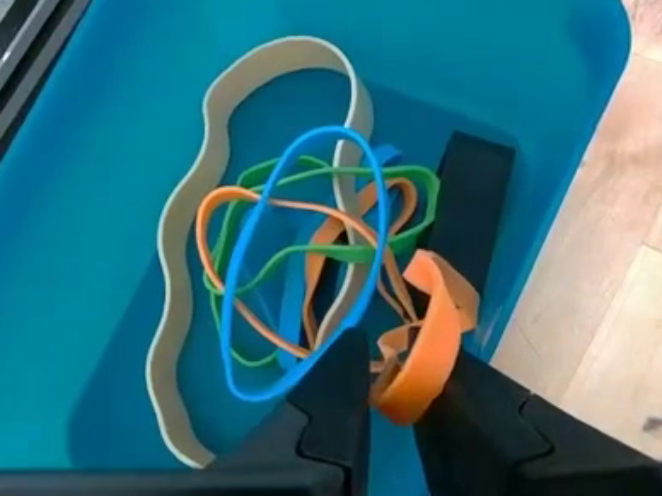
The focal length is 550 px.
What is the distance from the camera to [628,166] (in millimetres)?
169

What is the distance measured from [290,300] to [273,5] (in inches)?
3.77

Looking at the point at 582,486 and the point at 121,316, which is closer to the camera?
the point at 582,486

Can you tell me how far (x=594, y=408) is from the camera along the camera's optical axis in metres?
0.156

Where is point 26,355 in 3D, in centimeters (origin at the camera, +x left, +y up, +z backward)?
(9.6, -3.4, -17.3)

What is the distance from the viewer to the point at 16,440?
0.174 m

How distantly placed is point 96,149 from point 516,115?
0.432ft

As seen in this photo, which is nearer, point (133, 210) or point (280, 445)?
point (280, 445)

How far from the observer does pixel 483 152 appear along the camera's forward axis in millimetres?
168

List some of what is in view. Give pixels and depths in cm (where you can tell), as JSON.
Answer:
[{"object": "bin", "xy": [5, 276], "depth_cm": 15.9}, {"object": "orange band", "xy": [422, 345]}]

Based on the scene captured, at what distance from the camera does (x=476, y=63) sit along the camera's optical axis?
164mm

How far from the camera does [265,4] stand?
178 millimetres

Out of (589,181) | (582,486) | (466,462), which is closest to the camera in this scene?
(582,486)

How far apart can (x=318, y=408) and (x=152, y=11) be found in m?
0.139

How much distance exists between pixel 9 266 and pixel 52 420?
58 mm

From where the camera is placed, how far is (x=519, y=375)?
162 mm

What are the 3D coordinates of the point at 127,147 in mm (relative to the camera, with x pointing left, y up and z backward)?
(67, 33, -180)

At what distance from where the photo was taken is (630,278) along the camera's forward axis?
0.530 feet
